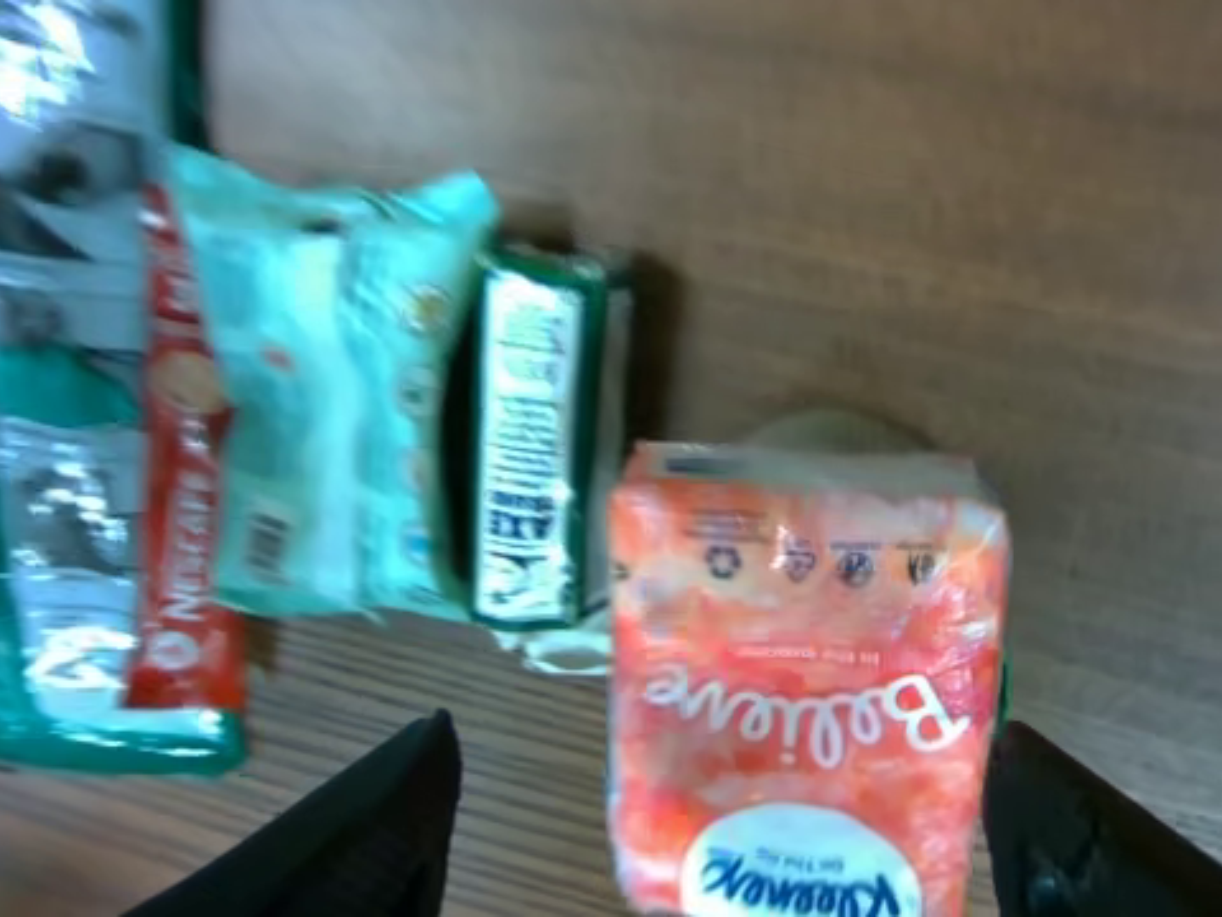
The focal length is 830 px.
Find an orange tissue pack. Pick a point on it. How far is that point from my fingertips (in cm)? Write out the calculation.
Where the fingertips would meet: pixel (718, 759), depth: about 9.5 cm
Orange tissue pack: pixel (803, 648), depth: about 11.2 cm
Forward = object depth - fingertip depth = 11.2 - 9.5 = 1.7 cm
Right of the fingertips: about 1.1 cm
Down from the fingertips: about -0.9 cm
Straight-line distance = sqrt(forward^2 + right^2 + down^2) = sqrt(1.7^2 + 1.1^2 + (-0.9)^2) = 2.2 cm
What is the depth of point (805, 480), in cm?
11.2
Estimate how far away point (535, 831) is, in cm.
26.5
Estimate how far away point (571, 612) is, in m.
0.213
